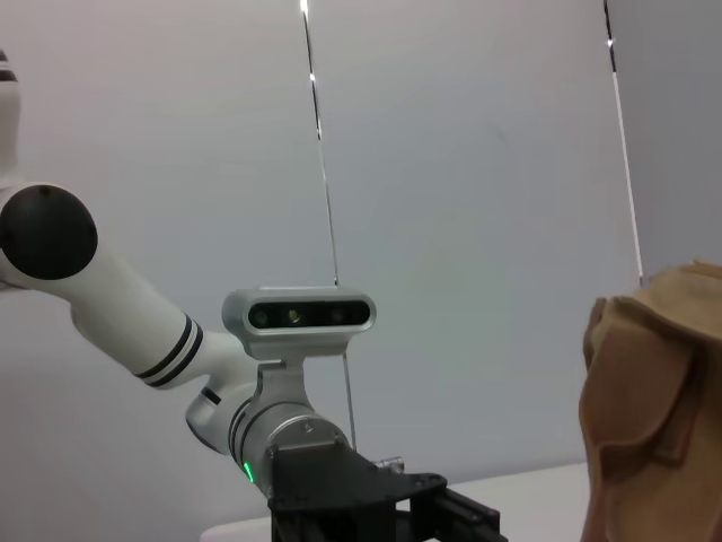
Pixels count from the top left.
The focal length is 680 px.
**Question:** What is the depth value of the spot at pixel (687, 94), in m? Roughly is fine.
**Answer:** Approximately 0.79 meters.

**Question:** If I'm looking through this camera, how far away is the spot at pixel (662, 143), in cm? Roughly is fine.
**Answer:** Roughly 83 centimeters.

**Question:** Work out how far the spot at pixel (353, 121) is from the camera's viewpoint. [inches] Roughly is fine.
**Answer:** 34 inches, roughly.

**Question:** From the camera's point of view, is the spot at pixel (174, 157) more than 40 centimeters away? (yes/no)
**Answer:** Yes.

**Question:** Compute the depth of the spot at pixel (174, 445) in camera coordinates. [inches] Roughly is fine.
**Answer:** Roughly 33 inches.

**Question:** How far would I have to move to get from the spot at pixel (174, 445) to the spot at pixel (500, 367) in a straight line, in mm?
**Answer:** 414 millimeters or so.

